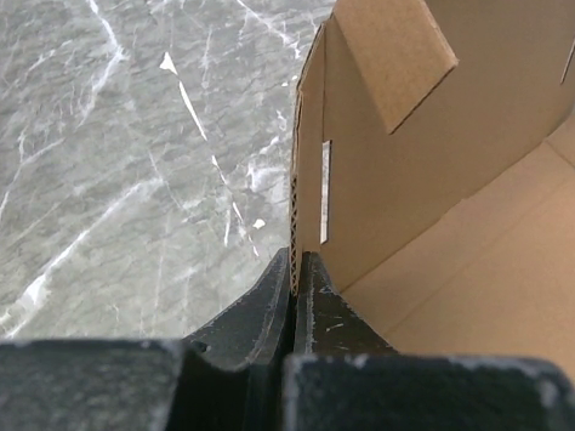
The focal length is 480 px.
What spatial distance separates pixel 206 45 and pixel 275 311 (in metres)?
0.320

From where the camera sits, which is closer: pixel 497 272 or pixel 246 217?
pixel 497 272

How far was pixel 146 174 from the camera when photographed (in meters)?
0.298

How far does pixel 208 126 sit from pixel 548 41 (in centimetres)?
20.9

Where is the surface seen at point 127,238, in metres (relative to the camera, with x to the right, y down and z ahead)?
(-0.089, 0.013, 0.272)

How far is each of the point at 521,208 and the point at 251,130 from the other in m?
0.177

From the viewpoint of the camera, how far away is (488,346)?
0.228 metres

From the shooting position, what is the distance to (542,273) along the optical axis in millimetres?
249

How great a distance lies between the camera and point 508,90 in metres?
0.229

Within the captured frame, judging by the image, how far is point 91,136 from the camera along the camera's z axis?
0.317m

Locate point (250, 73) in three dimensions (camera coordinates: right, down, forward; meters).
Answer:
(-0.027, -0.105, 0.352)

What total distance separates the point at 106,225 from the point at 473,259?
0.207 m

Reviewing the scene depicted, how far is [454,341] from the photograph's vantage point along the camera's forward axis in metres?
0.228

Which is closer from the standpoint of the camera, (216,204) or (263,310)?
(263,310)

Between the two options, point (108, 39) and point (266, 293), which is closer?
point (266, 293)

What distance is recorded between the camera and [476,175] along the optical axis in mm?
262

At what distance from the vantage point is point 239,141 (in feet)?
1.025

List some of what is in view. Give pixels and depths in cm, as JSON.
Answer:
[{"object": "box floor", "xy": [565, 289], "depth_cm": 24.4}]
